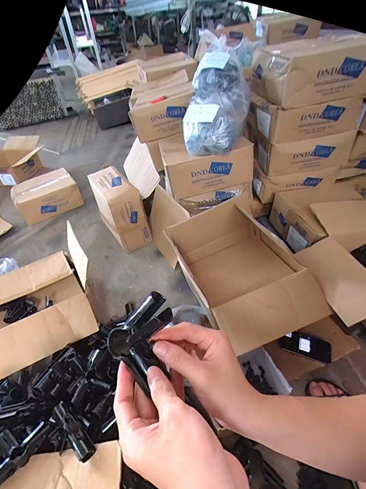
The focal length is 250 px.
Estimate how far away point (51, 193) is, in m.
1.439
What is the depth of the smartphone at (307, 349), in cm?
75.9
